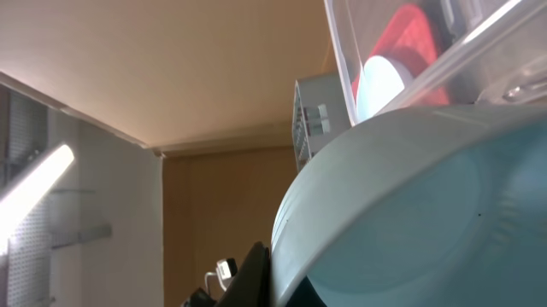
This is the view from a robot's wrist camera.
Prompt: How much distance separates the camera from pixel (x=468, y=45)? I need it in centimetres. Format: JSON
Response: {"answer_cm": 20.1}

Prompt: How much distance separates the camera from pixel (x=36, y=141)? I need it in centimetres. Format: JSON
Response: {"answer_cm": 177.0}

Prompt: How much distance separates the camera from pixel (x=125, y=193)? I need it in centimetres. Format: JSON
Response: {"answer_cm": 221.8}

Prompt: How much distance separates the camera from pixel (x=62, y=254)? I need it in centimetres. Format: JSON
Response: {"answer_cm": 189.8}

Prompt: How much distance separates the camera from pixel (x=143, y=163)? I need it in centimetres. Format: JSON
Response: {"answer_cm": 226.1}

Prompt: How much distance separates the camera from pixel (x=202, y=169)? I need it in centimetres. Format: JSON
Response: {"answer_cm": 119.7}

